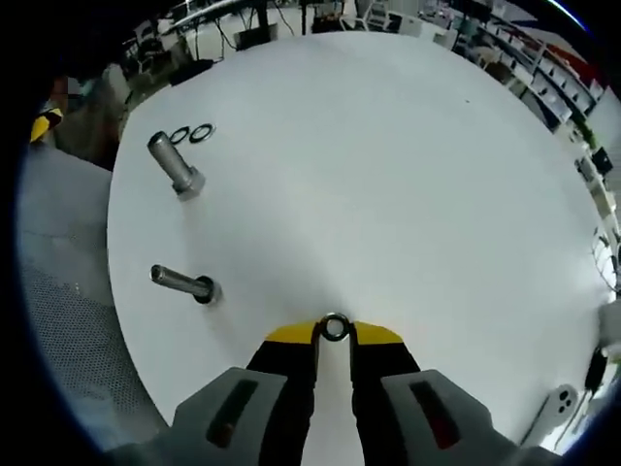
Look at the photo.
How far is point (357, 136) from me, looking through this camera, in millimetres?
193 mm
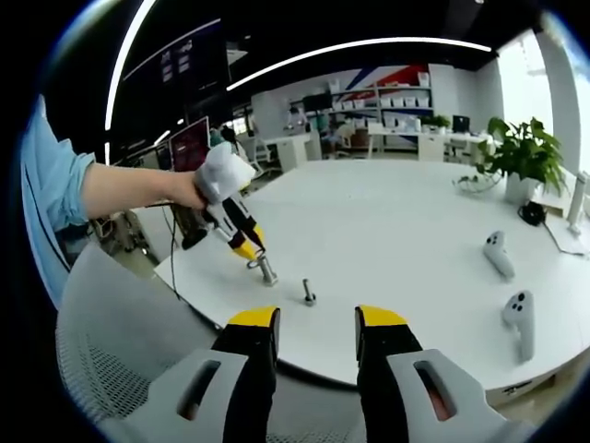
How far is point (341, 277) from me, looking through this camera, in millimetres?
373 mm
